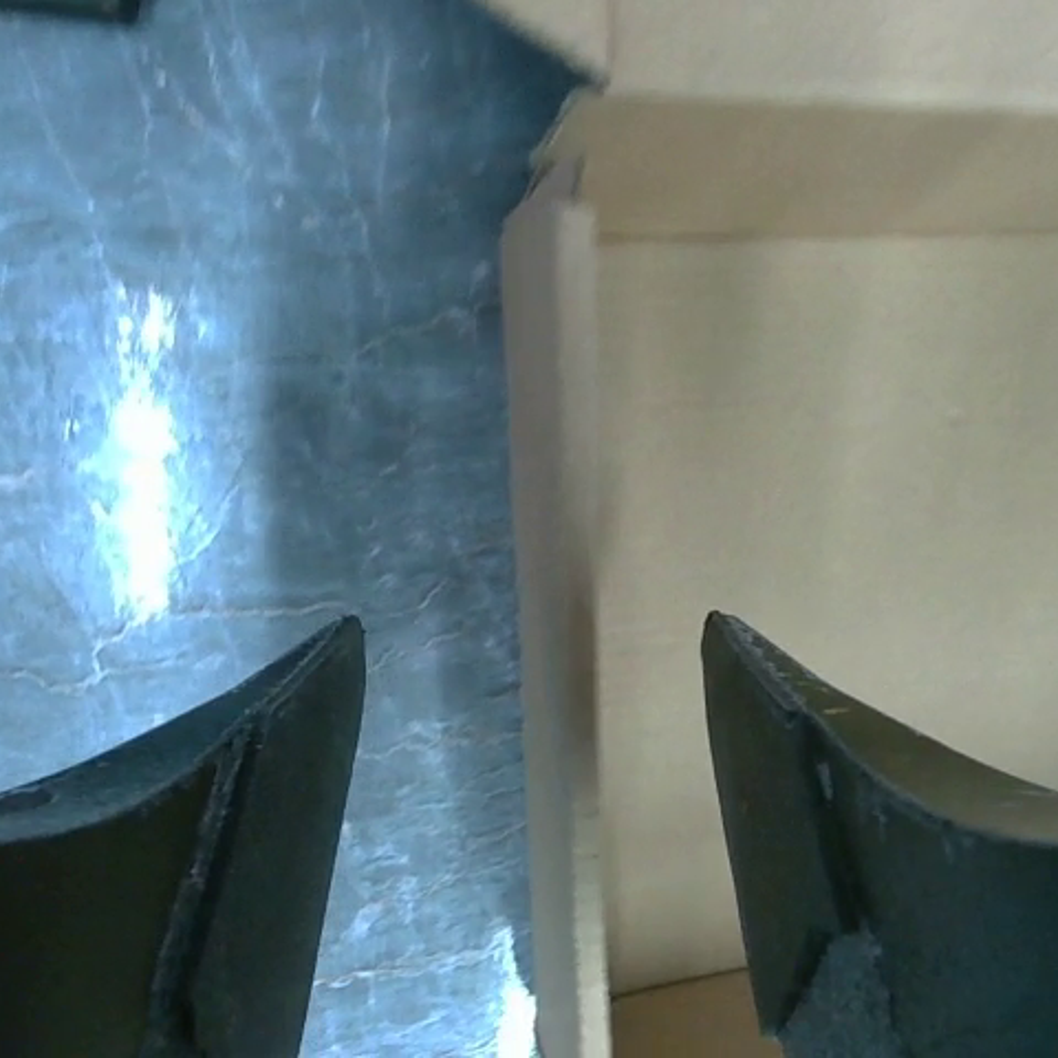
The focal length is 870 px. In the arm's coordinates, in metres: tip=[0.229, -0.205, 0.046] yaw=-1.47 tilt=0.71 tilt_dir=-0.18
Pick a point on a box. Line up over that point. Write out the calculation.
Box: pixel (869, 276)
Where the gripper would land: (509, 608)
Gap right in the image ≈ 0.081 m
Gap up in the image ≈ 0.064 m
Image right, in the arm's axes = (cos(yaw), sin(yaw)) = (cos(-1.47), sin(-1.47)) = (0.101, -0.995)
Image up, in the arm's axes = (-sin(yaw), cos(yaw)) = (0.995, 0.101)
Move = gap right * image right + gap up * image up = 0.081 * (0.101, -0.995) + 0.064 * (0.995, 0.101) = (0.072, -0.074) m
Goal = tip + move = (0.229, -0.205) + (0.072, -0.074) = (0.301, -0.279) m
Distance to move = sqrt(0.072^2 + (-0.074)^2) = 0.103 m
Lined up already (within 0.02 m)? 0.103 >= 0.02, so no
